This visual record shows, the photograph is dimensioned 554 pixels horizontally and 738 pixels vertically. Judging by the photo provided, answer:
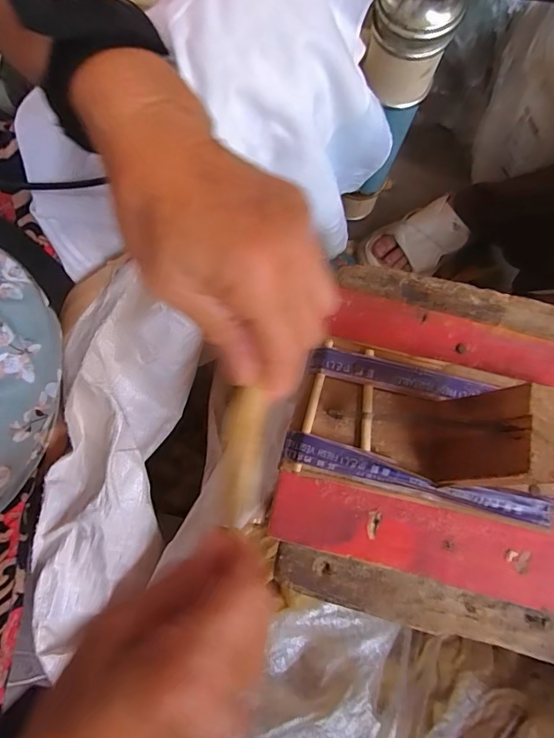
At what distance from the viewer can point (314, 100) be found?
1.060ft

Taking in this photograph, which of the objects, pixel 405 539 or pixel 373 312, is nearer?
pixel 405 539

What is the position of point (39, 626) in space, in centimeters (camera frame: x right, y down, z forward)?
(-21.6, 23.4, 40.9)

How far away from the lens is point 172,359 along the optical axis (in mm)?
392

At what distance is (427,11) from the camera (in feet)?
1.276

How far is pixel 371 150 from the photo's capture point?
0.425 meters

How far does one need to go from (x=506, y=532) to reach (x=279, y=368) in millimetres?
191

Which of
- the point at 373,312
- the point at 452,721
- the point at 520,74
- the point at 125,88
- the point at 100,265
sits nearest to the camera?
the point at 125,88

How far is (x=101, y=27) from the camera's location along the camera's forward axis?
0.188 m

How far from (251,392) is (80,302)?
214mm

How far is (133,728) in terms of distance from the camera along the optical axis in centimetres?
16.0

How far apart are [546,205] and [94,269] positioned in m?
0.542

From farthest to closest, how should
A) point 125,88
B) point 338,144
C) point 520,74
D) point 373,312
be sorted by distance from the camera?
point 520,74, point 338,144, point 373,312, point 125,88

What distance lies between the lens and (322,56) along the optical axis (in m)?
0.320

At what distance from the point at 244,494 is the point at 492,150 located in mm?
774

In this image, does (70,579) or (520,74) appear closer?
(70,579)

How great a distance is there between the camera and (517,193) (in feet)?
2.033

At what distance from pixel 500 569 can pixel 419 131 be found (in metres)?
0.855

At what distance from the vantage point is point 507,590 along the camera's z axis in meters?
0.277

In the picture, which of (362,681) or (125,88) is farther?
(362,681)

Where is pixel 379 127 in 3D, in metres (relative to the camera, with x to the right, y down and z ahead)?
(0.088, -0.210, 0.399)

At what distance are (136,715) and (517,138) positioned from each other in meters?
0.834

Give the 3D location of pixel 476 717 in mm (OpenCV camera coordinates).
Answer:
(207, 365, 485)
